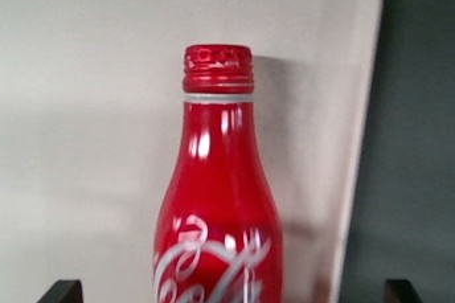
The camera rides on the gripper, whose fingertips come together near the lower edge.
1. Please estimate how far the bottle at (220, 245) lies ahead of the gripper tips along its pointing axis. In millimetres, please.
approx. 31 millimetres
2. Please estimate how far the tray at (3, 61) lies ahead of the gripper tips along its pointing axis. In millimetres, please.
approx. 107 millimetres
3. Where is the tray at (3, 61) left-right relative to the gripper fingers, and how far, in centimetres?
left by 11.9 centimetres
